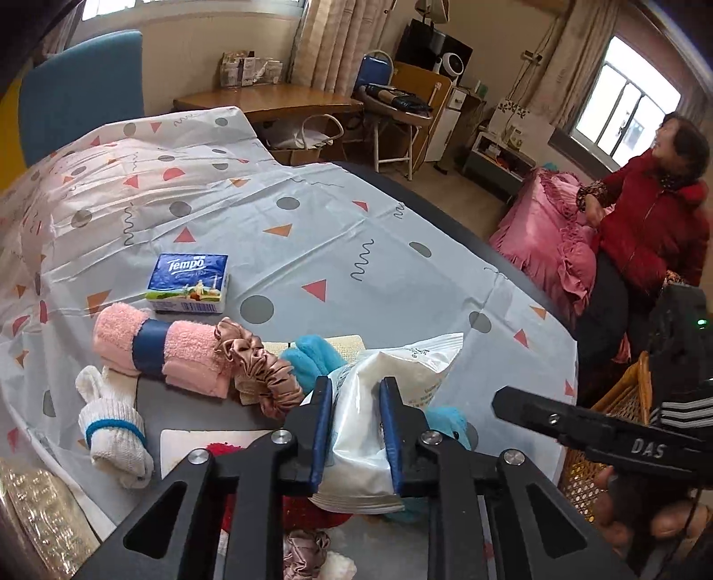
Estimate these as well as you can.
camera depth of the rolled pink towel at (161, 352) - 16 centimetres
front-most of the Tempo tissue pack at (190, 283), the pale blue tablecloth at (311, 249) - the Tempo tissue pack
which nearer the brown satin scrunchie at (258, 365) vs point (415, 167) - the brown satin scrunchie at (258, 365)
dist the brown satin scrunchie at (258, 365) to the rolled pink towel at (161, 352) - 8 centimetres
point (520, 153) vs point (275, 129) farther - point (520, 153)
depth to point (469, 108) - 168 centimetres
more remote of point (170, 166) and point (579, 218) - point (579, 218)
